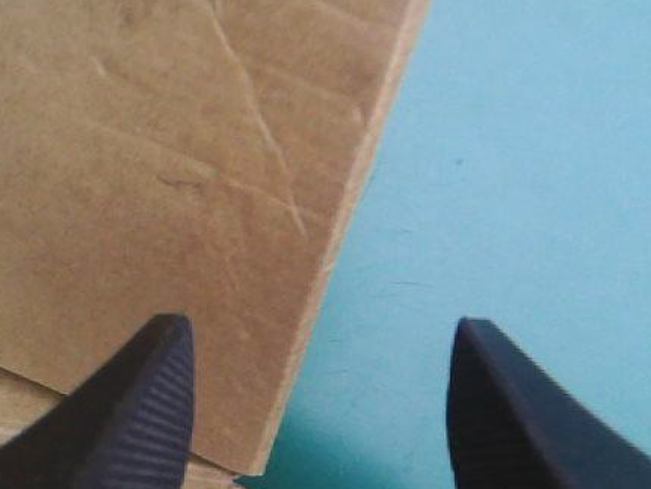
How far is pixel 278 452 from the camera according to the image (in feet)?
0.998

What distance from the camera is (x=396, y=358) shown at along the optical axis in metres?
0.308

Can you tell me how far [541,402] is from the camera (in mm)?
94

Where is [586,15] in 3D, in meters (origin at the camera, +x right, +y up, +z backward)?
(0.111, 0.097, -0.313)

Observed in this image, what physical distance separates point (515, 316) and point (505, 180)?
56 millimetres

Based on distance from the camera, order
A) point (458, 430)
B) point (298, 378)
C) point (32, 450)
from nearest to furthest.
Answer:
point (32, 450) < point (458, 430) < point (298, 378)

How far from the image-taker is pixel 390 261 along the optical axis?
30.7cm

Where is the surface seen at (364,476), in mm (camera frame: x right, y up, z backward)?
(15, -91, -307)

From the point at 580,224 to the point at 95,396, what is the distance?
26.1 cm

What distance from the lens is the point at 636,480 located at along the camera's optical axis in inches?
3.09

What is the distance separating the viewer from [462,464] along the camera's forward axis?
0.116m

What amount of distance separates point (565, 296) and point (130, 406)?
0.256 metres

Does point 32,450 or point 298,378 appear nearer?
point 32,450

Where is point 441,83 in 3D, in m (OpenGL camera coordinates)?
(0.048, 0.067, -0.307)

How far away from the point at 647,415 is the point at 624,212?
0.084 meters

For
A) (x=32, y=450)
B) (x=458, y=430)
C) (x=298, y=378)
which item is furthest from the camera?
(x=298, y=378)

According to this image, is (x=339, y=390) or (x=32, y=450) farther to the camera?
(x=339, y=390)

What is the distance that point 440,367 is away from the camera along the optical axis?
31.0 cm

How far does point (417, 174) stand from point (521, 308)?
0.230 feet

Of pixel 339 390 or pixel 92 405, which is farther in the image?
pixel 339 390

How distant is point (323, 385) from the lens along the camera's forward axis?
305mm

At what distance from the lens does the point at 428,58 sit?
306 millimetres

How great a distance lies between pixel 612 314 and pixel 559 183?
2.31 inches
